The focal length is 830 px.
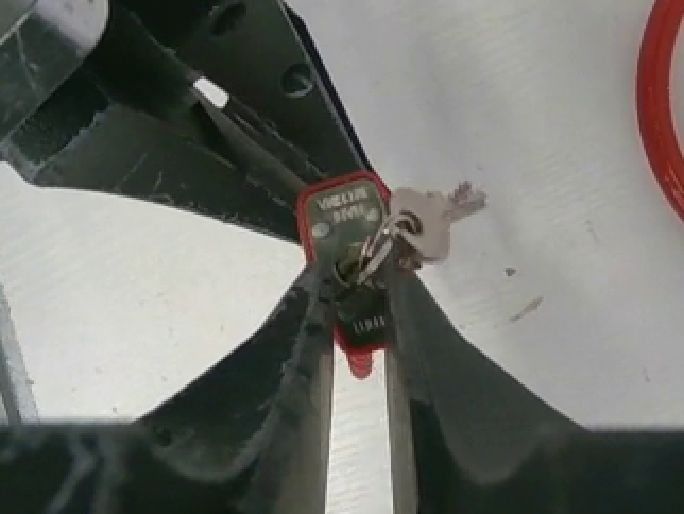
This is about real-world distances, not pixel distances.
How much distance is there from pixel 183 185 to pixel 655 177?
21.3 centimetres

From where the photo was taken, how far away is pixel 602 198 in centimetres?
32.6

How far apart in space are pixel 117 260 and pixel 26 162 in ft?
0.839

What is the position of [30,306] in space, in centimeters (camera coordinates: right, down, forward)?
(-14.9, 2.3, 40.4)

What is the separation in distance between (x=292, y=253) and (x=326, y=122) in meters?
0.184

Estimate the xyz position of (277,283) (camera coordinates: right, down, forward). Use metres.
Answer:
(-0.028, 0.011, 0.367)

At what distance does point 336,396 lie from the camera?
357 mm

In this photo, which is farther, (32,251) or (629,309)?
(32,251)

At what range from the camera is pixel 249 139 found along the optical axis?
0.592 feet

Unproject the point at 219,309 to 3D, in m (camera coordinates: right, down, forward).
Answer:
(-0.054, 0.023, 0.374)

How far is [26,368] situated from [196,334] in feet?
0.300

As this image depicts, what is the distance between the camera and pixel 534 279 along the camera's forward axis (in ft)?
1.093

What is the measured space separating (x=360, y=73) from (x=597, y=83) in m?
0.101

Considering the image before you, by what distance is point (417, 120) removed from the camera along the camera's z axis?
1.145 ft

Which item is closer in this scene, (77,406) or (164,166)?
(164,166)

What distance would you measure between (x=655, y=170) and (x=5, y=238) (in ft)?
0.993

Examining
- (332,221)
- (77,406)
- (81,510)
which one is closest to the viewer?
(81,510)

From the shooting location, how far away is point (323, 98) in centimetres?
18.0

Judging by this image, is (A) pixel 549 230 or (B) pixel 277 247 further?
(B) pixel 277 247

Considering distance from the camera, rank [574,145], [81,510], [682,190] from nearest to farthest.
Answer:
[81,510]
[682,190]
[574,145]

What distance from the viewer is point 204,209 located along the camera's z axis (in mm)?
185

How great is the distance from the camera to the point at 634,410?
12.62 inches

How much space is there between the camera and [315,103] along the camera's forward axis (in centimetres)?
17.9
